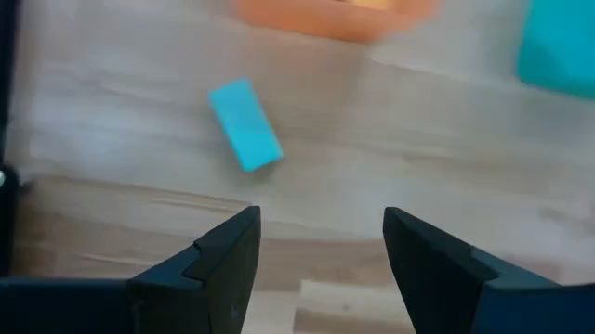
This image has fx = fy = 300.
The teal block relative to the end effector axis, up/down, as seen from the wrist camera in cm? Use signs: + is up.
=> +1.4
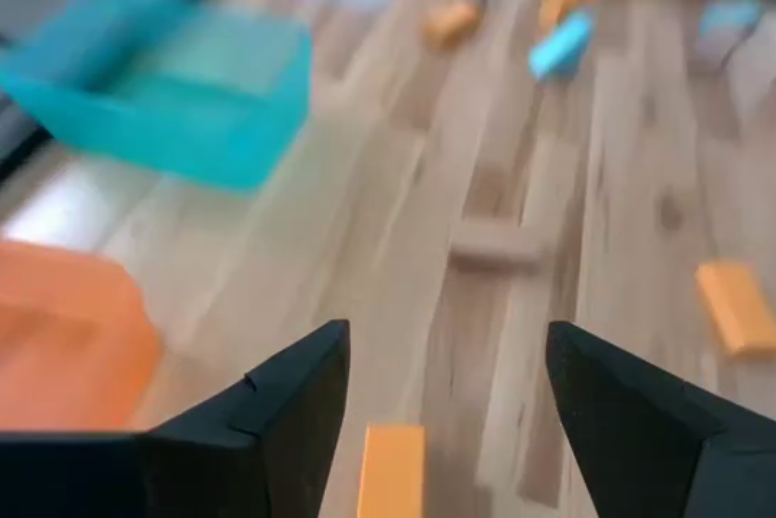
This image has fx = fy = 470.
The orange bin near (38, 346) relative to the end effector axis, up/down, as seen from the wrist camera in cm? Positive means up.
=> -8.0
